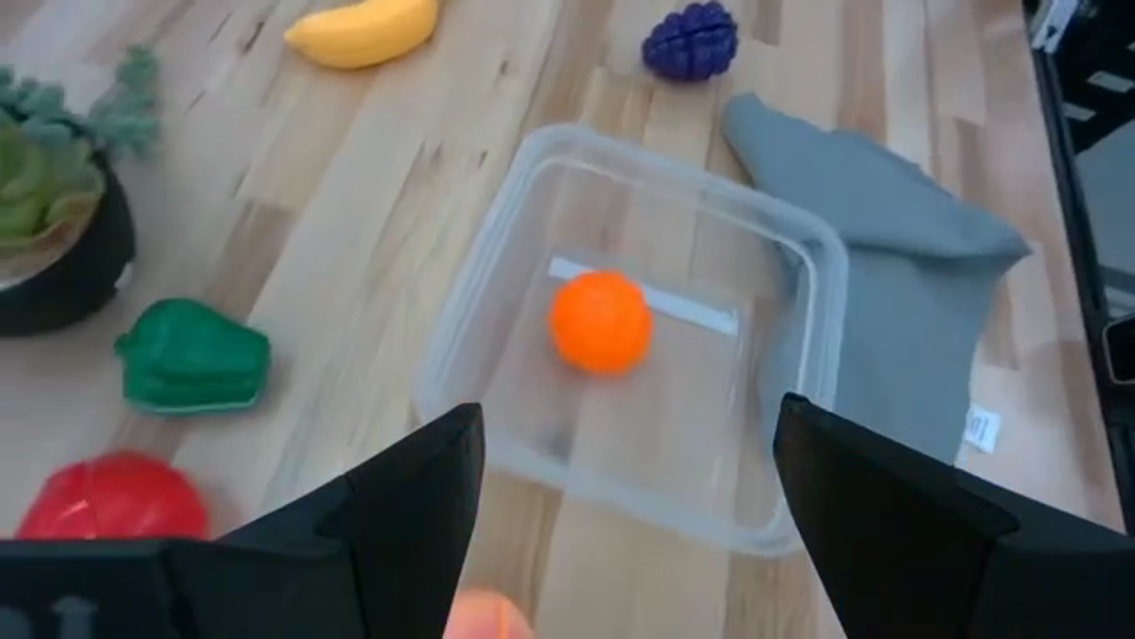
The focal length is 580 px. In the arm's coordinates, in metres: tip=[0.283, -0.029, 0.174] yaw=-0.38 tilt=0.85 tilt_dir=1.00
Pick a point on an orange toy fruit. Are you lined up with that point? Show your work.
Orange toy fruit: at (600, 311)
Where the gripper would land if it went straight down: (515, 542)
Error right in the image ≈ 0.032 m
Error up in the image ≈ 0.101 m
Image right, in the arm's axes = (cos(yaw), sin(yaw)) = (cos(-0.38), sin(-0.38)) = (0.929, -0.371)
Image up, in the arm's axes = (-sin(yaw), cos(yaw)) = (0.371, 0.929)
Move = error right × image right + error up × image up = 0.032 × (0.929, -0.371) + 0.101 × (0.371, 0.929) = (0.067, 0.082) m
Goal = tip + move = (0.283, -0.029) + (0.067, 0.082) = (0.350, 0.053) m
Length of the move = √(0.067² + 0.082²) = 0.106 m
Lined up (within 0.02 m)? 0.106 ≥ 0.02, so no
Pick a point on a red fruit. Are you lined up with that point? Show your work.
Red fruit: at (116, 497)
Where the gripper would land if it went straight down: (515, 542)
Error right in the image ≈ -0.149 m
Error up in the image ≈ 0.006 m
Image right, in the arm's axes = (cos(yaw), sin(yaw)) = (cos(-0.38), sin(-0.38)) = (0.929, -0.371)
Image up, in the arm's axes = (-sin(yaw), cos(yaw)) = (0.371, 0.929)
Move = error right × image right + error up × image up = -0.149 × (0.929, -0.371) + 0.006 × (0.371, 0.929) = (-0.136, 0.061) m
Goal = tip + move = (0.283, -0.029) + (-0.136, 0.061) = (0.147, 0.032) m
Length of the move = √((-0.136)² + 0.061²) = 0.149 m
Lined up (within 0.02 m)? 0.149 ≥ 0.02, so no
